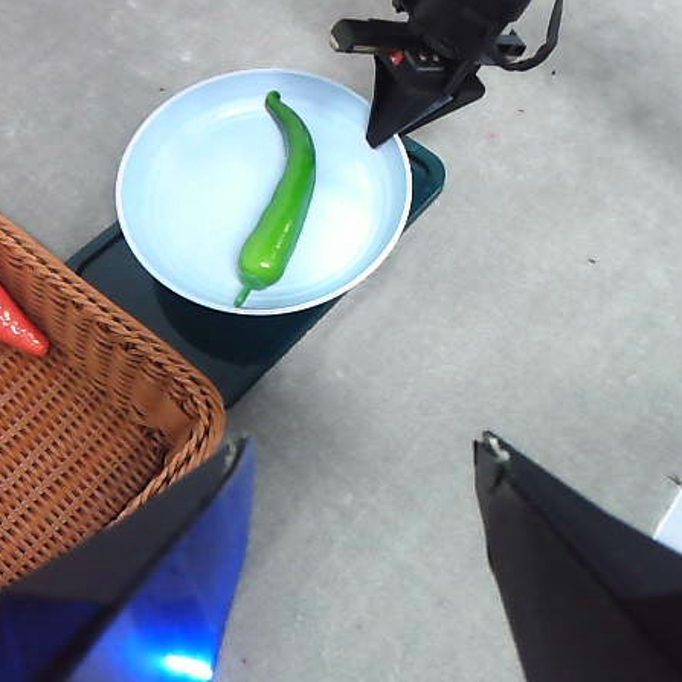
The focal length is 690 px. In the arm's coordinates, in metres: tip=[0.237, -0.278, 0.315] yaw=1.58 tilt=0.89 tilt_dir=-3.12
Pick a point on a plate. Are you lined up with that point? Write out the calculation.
Plate: pixel (186, 147)
Spot straight below the gripper: (378, 632)
Gap right in the picture ≈ -0.131 m
Gap up in the picture ≈ 0.311 m
Picture right, in the arm's axes = (cos(yaw), sin(yaw)) = (cos(1.58), sin(1.58)) = (-0.009, 1.000)
Picture up, in the arm's axes = (-sin(yaw), cos(yaw)) = (-1.000, -0.009)
Move = gap right * picture right + gap up * picture up = -0.131 * (-0.009, 1.000) + 0.311 * (-1.000, -0.009) = (-0.310, -0.134) m
Goal = tip + move = (0.237, -0.278) + (-0.310, -0.134) = (-0.073, -0.412) m
Length of the move = sqrt((-0.310)^2 + (-0.134)^2) = 0.338 m
Lined up (within 0.02 m)? 0.338 >= 0.02, so no
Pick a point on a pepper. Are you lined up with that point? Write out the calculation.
Pepper: pixel (278, 202)
Spot straight below the gripper: (378, 632)
Gap right in the picture ≈ -0.063 m
Gap up in the picture ≈ 0.260 m
Picture right, in the arm's axes = (cos(yaw), sin(yaw)) = (cos(1.58), sin(1.58)) = (-0.009, 1.000)
Picture up, in the arm's axes = (-sin(yaw), cos(yaw)) = (-1.000, -0.009)
Move = gap right * picture right + gap up * picture up = -0.063 * (-0.009, 1.000) + 0.260 * (-1.000, -0.009) = (-0.259, -0.065) m
Goal = tip + move = (0.237, -0.278) + (-0.259, -0.065) = (-0.022, -0.343) m
Length of the move = sqrt((-0.259)^2 + (-0.065)^2) = 0.267 m
Lined up (within 0.02 m)? 0.267 >= 0.02, so no
